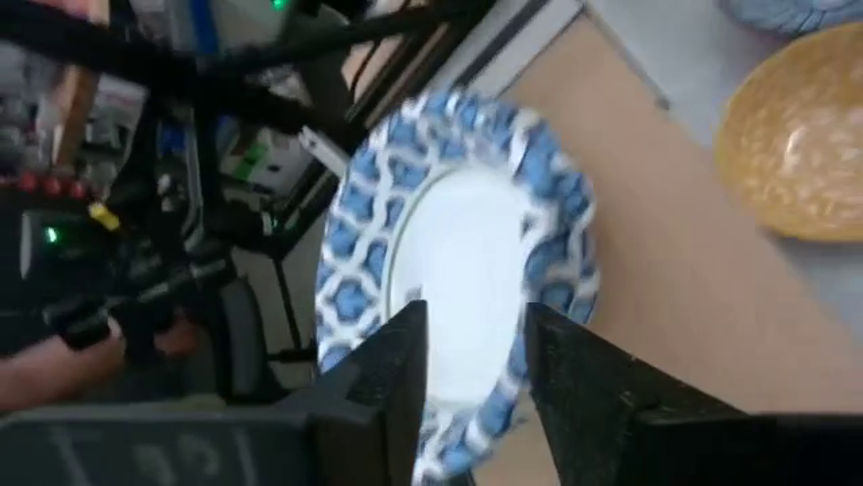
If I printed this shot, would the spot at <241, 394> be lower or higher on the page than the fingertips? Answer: lower
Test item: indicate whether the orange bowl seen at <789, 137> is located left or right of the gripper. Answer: right
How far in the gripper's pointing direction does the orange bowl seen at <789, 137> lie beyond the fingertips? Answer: around 20 centimeters
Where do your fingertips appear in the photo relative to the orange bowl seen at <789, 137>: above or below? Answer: below
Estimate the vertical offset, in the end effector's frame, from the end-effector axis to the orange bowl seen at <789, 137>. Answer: up by 2 centimeters
